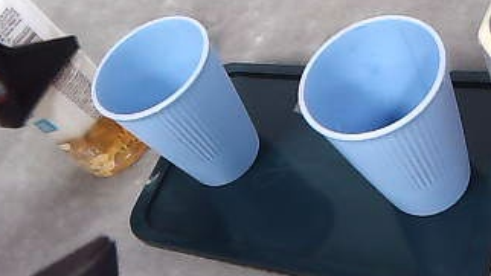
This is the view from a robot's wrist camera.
> On which side of the tray at (x=302, y=215) do the gripper's jaws appear in the photo, left or right?
right
> The tray at (x=302, y=215) won't move. To reach it, does the blue cup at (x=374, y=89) go up or down in the image?
down
> quick check: gripper to the left of the blue cup?
yes
> Will moving the gripper forward by 0.7 m undershoot the tray at (x=302, y=215) at the fingertips?
no
